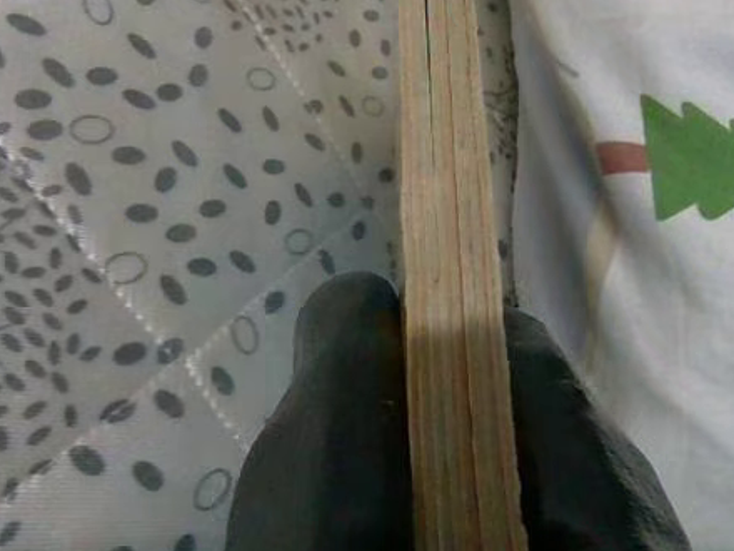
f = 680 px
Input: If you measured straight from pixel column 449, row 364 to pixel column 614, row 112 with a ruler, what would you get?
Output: The distance of pixel column 449, row 364 from pixel column 614, row 112 is about 7 inches.
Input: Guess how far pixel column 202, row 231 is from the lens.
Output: In this image, the depth of pixel column 202, row 231 is roughly 7 inches.
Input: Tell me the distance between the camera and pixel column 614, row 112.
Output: Along the camera's viewing axis, pixel column 614, row 112 is 8 inches out.
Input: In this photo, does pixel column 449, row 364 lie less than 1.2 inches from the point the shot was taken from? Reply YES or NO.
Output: NO
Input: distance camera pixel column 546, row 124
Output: As far as I can tell, pixel column 546, row 124 is 10 inches from the camera.
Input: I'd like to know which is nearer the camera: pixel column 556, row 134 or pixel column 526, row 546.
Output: Weighing pixel column 556, row 134 against pixel column 526, row 546 for camera distance, the nearer is pixel column 526, row 546.
